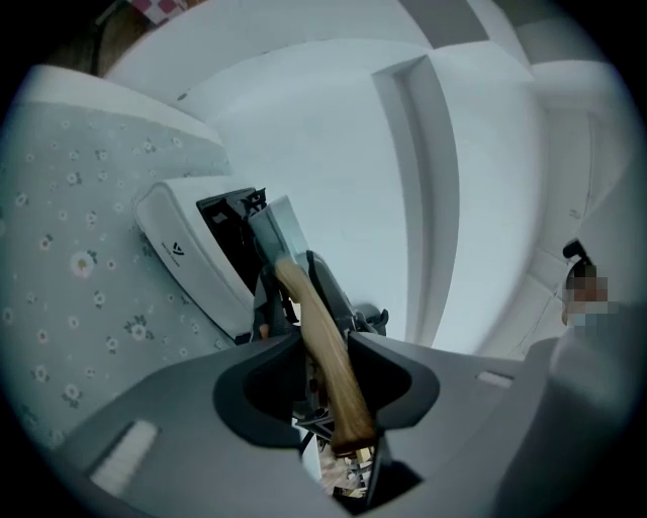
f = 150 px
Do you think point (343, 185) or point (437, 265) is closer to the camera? point (343, 185)
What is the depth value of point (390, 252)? 650 millimeters
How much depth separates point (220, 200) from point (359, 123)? 267 millimeters
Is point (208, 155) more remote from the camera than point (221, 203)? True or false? true
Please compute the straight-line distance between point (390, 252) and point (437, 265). 283 millimeters
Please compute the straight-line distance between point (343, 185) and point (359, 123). 228 millimeters
